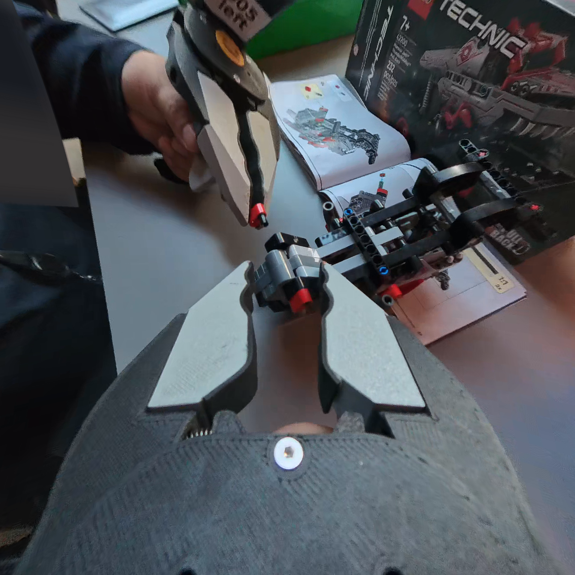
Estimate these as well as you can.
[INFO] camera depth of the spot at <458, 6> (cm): 19.9
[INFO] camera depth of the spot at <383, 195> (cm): 25.5
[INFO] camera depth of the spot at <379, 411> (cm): 6.2
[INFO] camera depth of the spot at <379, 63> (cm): 28.8
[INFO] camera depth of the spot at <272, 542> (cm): 3.9
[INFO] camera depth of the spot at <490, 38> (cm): 18.9
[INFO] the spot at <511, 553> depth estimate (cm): 3.8
